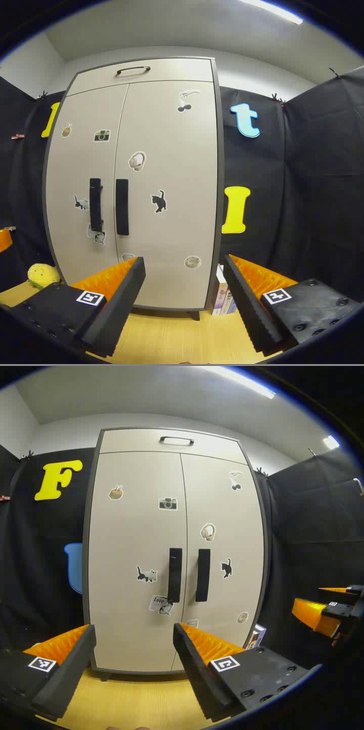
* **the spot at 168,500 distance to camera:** 41.1 centimeters.
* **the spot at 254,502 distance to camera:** 44.2 centimeters.
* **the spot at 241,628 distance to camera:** 42.7 centimeters.
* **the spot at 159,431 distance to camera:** 43.9 centimeters.
